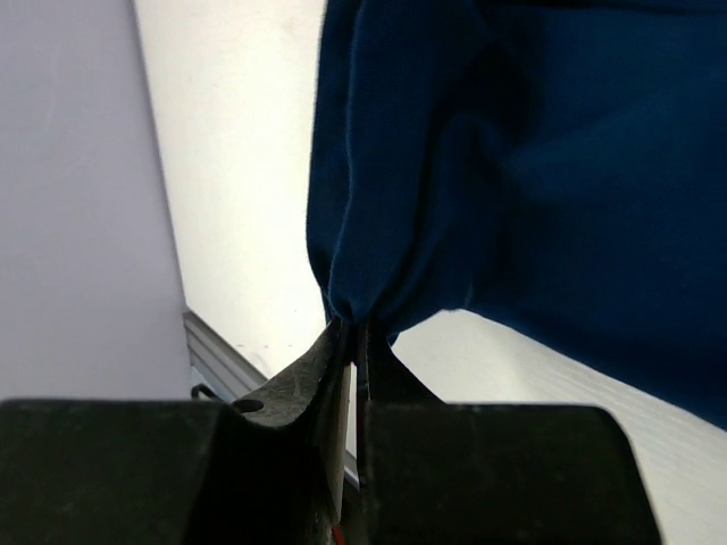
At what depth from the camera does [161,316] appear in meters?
0.545

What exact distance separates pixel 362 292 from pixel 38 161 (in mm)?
451

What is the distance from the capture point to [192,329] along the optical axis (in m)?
0.540

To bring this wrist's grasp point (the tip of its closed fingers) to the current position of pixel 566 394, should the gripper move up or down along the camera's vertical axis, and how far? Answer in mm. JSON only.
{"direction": "down", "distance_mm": 28}

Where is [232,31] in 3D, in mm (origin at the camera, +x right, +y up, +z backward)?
(-93, 158, -293)

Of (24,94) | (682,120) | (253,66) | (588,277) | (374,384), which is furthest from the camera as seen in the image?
(24,94)

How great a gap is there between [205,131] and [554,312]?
325 millimetres

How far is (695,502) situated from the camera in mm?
141

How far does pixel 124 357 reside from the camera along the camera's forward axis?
20.75 inches

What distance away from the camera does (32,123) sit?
0.416 m

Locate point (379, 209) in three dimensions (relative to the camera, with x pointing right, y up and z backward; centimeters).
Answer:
(0.2, 1.8, -13.0)

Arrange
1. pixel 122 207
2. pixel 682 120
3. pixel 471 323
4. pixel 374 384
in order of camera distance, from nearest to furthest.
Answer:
pixel 374 384
pixel 682 120
pixel 471 323
pixel 122 207

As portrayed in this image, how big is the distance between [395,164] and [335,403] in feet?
0.249

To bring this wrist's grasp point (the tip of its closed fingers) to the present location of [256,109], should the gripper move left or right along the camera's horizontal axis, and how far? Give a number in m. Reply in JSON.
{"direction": "left", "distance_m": 0.072}

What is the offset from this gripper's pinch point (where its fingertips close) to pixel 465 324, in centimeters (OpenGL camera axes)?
(4.6, -0.5, -4.9)

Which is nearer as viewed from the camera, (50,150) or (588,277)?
(588,277)

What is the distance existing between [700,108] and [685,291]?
0.048m

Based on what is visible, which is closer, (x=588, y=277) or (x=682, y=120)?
(x=682, y=120)

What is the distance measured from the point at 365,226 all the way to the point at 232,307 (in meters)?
0.323

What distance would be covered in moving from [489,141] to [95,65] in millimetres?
456

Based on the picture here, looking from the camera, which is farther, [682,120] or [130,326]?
[130,326]

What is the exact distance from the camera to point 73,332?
0.483m

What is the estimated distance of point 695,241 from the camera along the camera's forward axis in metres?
0.118

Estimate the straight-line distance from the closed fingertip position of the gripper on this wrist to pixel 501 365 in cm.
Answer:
7.4

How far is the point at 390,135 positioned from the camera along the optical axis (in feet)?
0.420

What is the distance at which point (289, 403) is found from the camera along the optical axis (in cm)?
7.7

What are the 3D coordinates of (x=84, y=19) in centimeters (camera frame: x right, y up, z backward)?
(-27.6, 24.0, -42.2)
